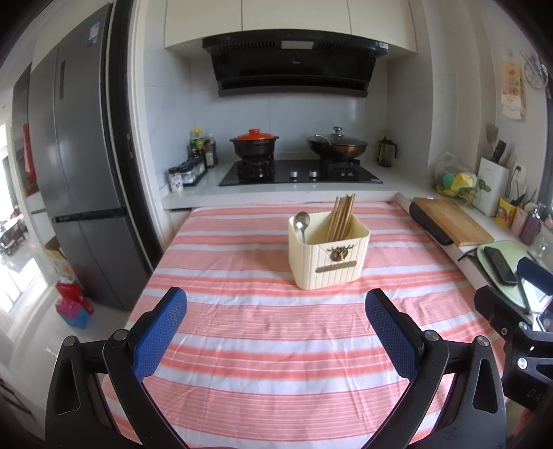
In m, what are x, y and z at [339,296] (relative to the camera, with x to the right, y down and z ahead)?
(0.141, 0.149, 0.437)

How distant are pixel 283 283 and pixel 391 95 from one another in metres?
1.332

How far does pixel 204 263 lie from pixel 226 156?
957 millimetres

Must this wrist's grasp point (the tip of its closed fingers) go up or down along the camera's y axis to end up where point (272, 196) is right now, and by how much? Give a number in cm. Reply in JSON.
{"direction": "up", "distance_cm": 16.1}

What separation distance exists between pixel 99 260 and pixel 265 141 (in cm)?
117.8

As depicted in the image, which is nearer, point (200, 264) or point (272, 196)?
point (200, 264)

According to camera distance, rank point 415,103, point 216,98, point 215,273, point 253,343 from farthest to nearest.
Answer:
point 216,98 > point 415,103 > point 215,273 > point 253,343

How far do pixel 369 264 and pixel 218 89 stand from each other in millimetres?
1166

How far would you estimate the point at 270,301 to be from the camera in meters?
0.438

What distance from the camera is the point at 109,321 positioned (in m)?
1.113

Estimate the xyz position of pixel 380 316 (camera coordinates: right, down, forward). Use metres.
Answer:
(0.052, 0.044, 0.090)

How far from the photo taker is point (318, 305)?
16.48 inches

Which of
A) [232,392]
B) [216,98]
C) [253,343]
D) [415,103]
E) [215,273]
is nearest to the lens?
[232,392]

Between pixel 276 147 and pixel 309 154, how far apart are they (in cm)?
22.1

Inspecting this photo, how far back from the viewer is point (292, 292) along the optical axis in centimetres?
45.9

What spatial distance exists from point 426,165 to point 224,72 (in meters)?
1.167

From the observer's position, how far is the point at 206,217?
780 millimetres

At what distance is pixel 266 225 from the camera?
2.334ft

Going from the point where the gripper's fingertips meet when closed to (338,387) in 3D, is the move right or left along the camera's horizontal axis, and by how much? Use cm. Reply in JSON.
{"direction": "right", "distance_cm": 10.4}

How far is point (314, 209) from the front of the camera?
80.1 centimetres

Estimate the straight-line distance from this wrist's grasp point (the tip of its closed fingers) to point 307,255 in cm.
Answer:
28.9

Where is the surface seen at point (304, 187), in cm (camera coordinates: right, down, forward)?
(12.2, -17.1, 86.4)

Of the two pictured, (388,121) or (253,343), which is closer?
(253,343)

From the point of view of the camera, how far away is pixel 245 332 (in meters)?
0.370

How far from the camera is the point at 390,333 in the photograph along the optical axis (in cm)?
7.8

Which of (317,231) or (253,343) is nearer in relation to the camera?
(253,343)

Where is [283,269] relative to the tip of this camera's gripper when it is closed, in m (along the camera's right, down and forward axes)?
(0.022, 0.067, 0.390)
